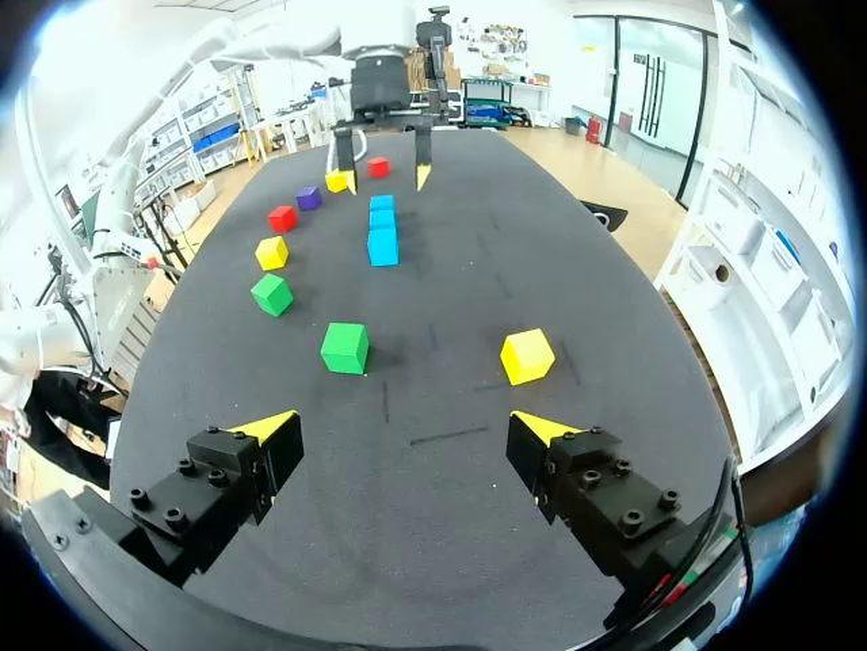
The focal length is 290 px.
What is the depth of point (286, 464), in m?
0.085
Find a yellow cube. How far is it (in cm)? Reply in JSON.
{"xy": [527, 356], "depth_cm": 19.9}
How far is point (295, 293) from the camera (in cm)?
30.2
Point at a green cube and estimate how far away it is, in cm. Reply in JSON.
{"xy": [346, 346], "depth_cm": 21.5}
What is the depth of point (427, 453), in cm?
18.7
